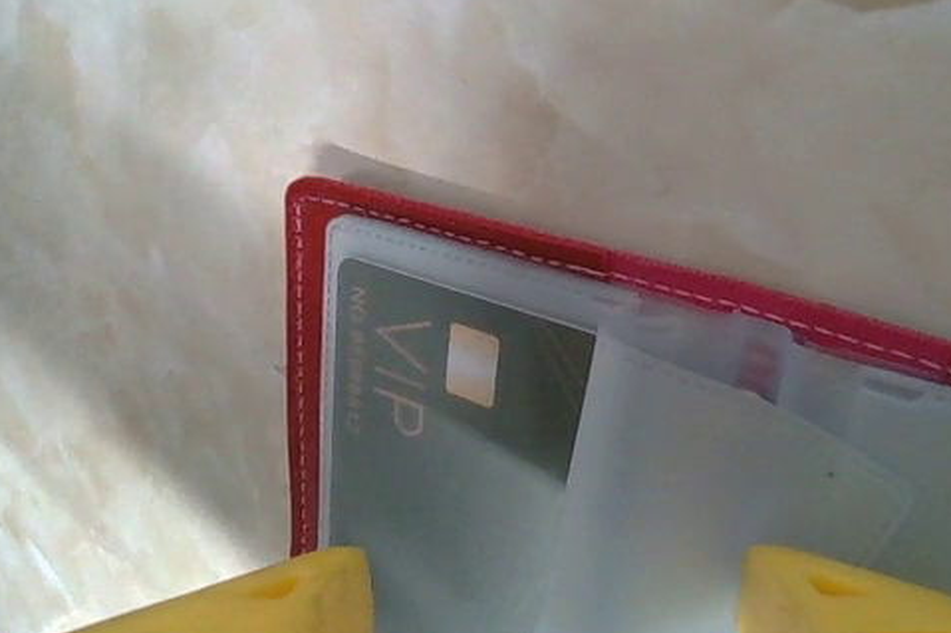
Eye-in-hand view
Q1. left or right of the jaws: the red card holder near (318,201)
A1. left

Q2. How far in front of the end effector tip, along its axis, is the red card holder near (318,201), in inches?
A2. 2.2 inches

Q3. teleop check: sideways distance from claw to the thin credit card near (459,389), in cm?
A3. 1.4 centimetres to the left

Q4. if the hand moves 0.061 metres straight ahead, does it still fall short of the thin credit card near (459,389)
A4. no

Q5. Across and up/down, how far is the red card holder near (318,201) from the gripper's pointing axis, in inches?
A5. 1.5 inches to the left, 1.2 inches up

